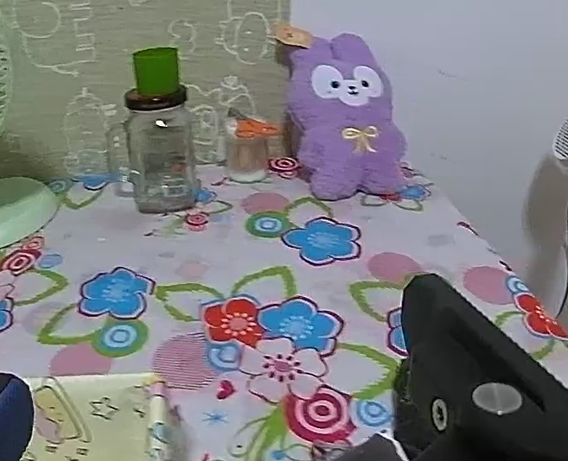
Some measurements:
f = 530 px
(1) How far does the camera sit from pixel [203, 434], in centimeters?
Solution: Roughly 34.2 cm.
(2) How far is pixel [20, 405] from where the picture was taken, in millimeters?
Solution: Roughly 103 mm.
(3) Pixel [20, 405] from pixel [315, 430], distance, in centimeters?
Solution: Roughly 27.4 cm.
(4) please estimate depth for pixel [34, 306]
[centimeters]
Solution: Roughly 46.1 cm.
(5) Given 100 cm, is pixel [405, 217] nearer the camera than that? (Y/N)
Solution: Y.
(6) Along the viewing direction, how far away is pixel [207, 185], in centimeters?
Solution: Roughly 68.5 cm.
